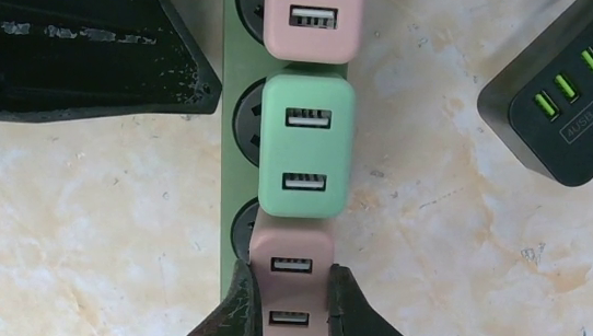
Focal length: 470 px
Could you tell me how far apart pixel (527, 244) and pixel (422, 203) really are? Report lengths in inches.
2.3in
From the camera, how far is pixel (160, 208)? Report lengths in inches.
8.6in
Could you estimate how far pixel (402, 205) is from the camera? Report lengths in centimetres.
21.6cm
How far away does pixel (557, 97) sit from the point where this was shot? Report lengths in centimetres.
17.4cm
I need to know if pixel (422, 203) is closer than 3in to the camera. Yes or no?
No
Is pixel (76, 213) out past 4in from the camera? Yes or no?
Yes
